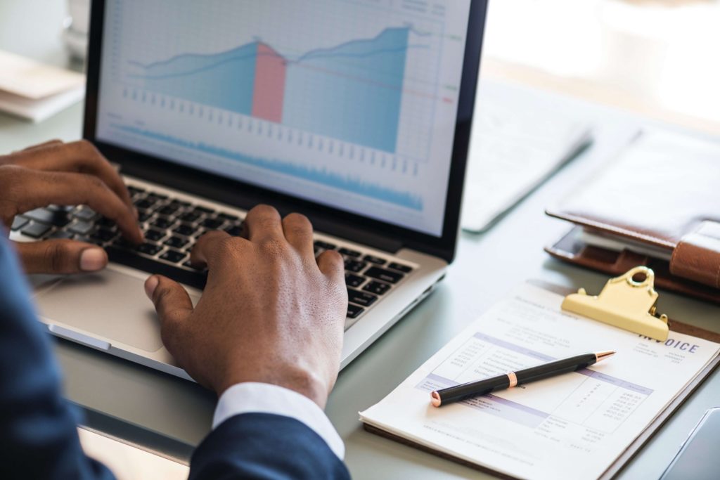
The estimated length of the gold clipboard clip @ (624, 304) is 74 mm.
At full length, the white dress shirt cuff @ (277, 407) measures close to 75 mm.
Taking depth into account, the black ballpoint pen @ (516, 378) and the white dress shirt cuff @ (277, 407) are 182 mm apart.
